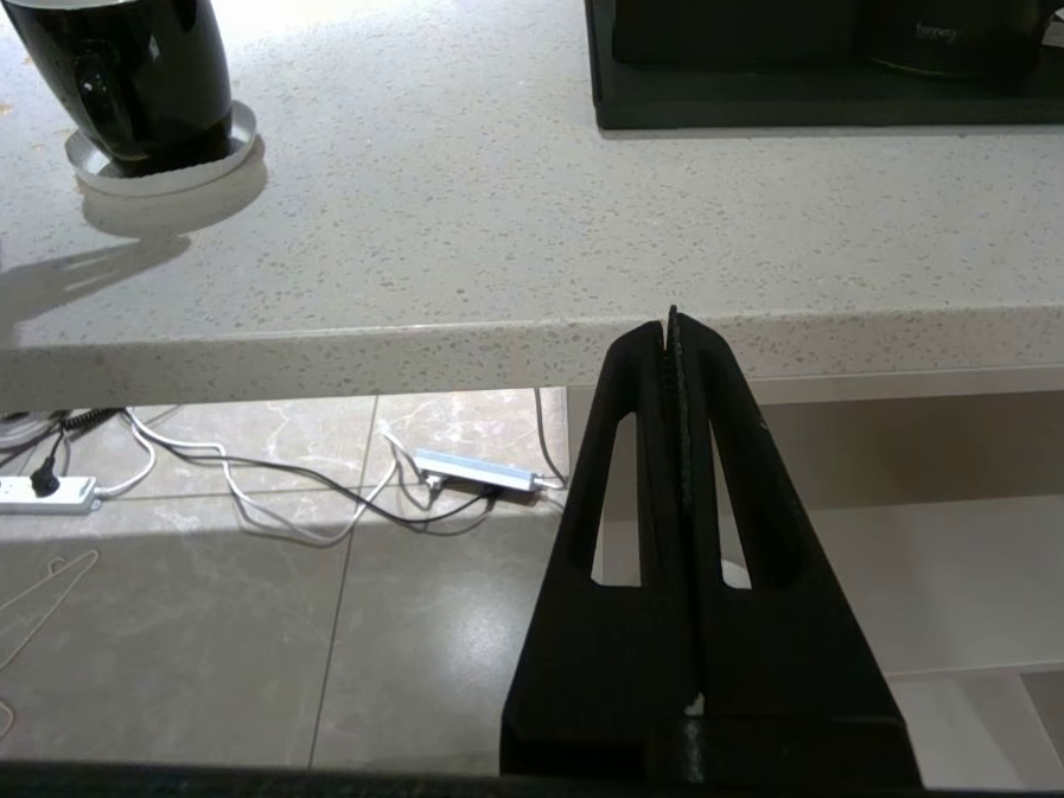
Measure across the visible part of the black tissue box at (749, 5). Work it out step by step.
Physical size ≈ 15.7 cm
Edges: (616, 5), (858, 5)
Size in the image = 858 - 616 = 242 px
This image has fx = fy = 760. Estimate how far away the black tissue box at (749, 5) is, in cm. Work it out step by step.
Distance = focal length * physical size / size in the image = 760 * 15.7 / 242 = 49.3 cm
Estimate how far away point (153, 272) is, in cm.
35.1
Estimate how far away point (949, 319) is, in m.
0.332
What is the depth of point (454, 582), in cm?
114.6
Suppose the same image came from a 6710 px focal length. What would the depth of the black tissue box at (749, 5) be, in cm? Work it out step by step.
Distance = focal length * physical size / size in the image = 6710 * 15.7 / 242 = 435.3 cm
